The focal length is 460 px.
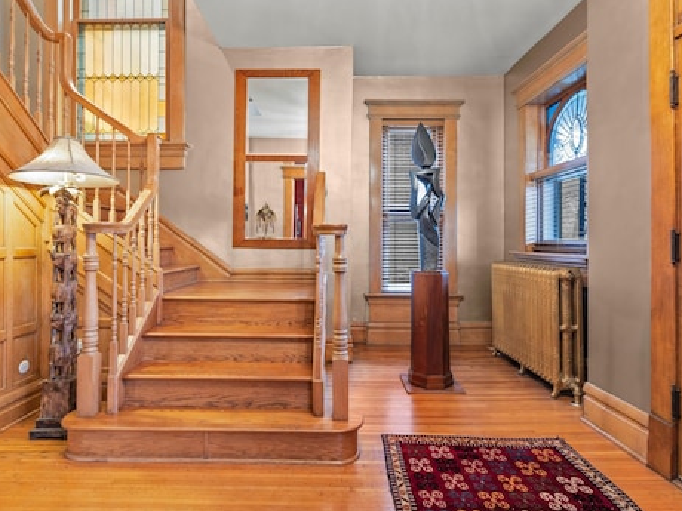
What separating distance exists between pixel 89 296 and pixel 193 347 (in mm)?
718

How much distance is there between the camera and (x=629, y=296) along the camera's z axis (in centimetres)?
254

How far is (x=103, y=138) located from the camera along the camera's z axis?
166 inches

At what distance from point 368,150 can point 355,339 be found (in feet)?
6.47

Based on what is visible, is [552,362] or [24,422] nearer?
[24,422]

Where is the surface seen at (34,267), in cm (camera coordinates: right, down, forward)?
(-196, 7, 283)

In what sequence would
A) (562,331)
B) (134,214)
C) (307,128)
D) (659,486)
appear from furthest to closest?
1. (307,128)
2. (562,331)
3. (134,214)
4. (659,486)

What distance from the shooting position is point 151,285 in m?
2.89

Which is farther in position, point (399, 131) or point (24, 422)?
point (399, 131)

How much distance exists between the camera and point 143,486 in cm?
205

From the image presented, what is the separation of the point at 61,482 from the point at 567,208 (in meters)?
3.96

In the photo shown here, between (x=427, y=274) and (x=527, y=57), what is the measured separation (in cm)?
239

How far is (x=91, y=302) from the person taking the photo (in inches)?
91.1

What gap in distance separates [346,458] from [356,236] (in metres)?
2.67

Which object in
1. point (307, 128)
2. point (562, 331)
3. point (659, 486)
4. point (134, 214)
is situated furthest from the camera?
point (307, 128)

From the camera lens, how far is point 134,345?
8.61 ft

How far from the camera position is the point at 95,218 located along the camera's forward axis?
2.96m

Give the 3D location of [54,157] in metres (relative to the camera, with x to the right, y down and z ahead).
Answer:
(-1.51, -0.52, 2.31)

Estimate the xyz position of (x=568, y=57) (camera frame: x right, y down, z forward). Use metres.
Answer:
(1.73, -1.52, 3.53)

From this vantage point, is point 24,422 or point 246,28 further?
point 246,28

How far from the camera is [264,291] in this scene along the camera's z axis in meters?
3.55

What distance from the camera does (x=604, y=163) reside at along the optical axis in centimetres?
274

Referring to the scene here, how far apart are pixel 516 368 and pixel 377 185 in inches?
85.5
